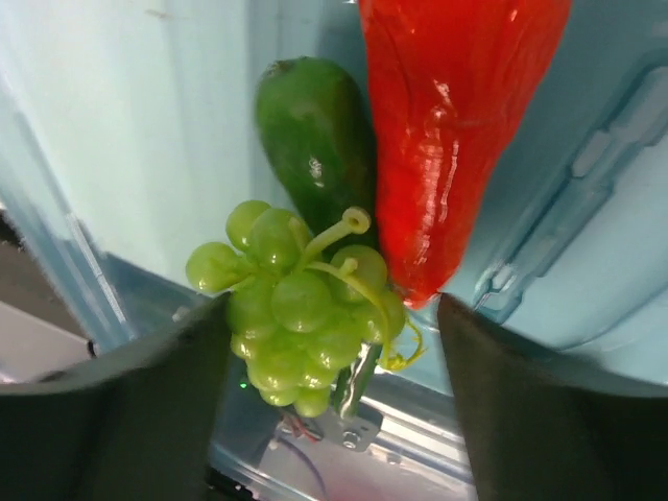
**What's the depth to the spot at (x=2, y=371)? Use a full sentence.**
The estimated depth of the spot at (x=2, y=371) from the camera is 26.2 inches.

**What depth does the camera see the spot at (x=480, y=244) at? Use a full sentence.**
The distance between the lens and the spot at (x=480, y=244) is 6.1 inches.

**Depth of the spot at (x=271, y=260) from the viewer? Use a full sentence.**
The distance between the lens and the spot at (x=271, y=260) is 5.1 inches.

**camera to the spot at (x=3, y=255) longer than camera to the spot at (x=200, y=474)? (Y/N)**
Y

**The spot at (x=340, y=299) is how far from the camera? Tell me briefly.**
The spot at (x=340, y=299) is at a depth of 5.1 inches.

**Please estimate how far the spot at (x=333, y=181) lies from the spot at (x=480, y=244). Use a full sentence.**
In the real scene, the spot at (x=333, y=181) and the spot at (x=480, y=244) are separated by 2.8 inches, point to point.

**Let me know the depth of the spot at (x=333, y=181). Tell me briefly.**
The spot at (x=333, y=181) sits 4.5 inches from the camera.

